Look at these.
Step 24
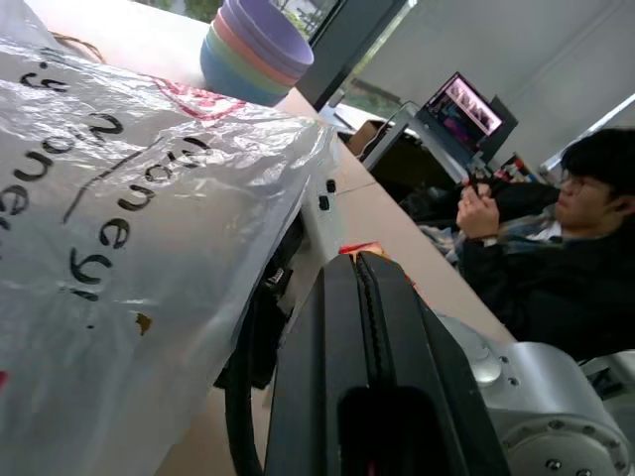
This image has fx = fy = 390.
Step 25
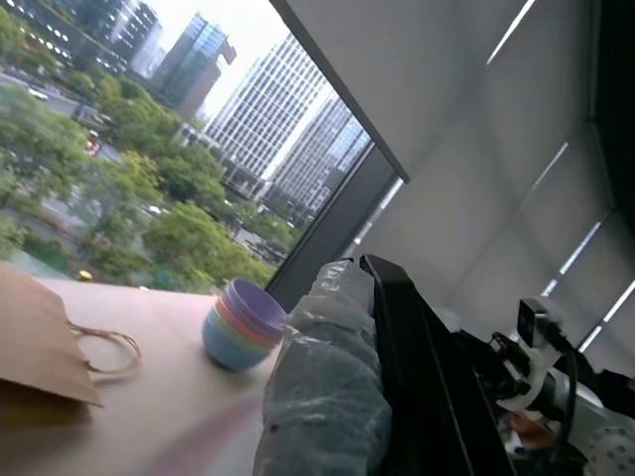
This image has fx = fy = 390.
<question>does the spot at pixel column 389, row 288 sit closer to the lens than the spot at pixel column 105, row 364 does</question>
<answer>yes</answer>
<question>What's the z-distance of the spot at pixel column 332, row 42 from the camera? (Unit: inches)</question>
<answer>roughly 37.2 in</answer>
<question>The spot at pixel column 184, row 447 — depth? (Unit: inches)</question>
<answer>roughly 15.4 in</answer>
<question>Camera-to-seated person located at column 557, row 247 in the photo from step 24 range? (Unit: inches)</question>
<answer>roughly 35.3 in</answer>
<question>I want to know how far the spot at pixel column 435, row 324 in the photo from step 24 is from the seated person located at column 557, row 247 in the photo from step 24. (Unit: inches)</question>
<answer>roughly 38.8 in</answer>
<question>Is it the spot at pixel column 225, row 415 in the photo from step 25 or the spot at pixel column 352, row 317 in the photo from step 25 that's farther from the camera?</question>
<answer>the spot at pixel column 225, row 415 in the photo from step 25</answer>
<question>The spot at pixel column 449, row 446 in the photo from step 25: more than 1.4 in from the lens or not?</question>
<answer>yes</answer>
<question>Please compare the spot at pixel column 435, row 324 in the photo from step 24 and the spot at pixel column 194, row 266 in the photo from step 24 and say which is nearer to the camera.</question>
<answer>the spot at pixel column 435, row 324 in the photo from step 24</answer>
